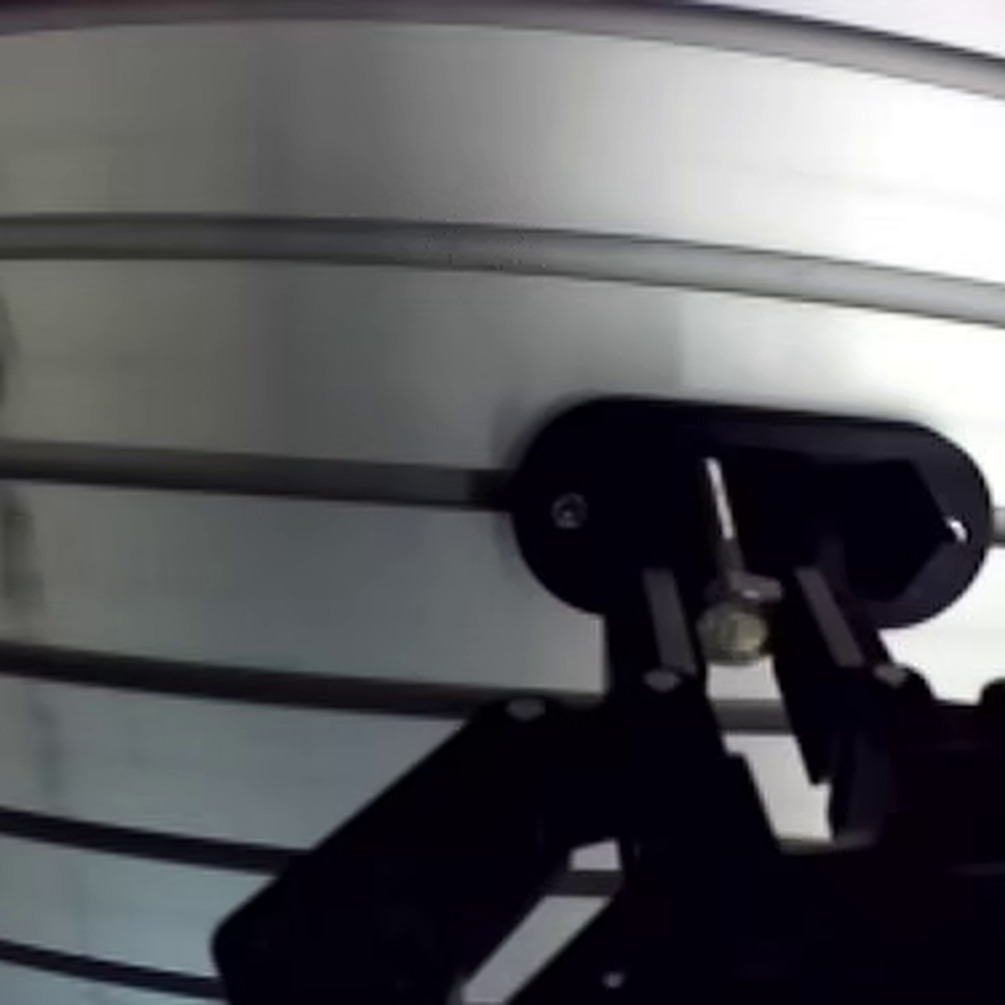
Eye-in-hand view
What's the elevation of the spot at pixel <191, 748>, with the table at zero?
0 millimetres
